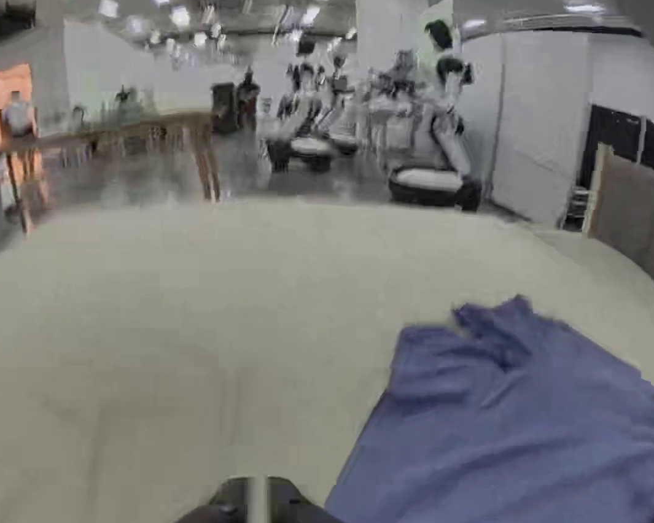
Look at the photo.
**Question:** Next: pixel (371, 248) or pixel (238, 340), which is closer to the camera?
**Answer:** That's pixel (238, 340).

**Question:** Next: pixel (21, 255) or pixel (372, 452), which is closer to the camera?
**Answer:** That's pixel (372, 452).

**Question:** Next: pixel (518, 139) or pixel (244, 326), which is closer to the camera?
**Answer:** That's pixel (244, 326).

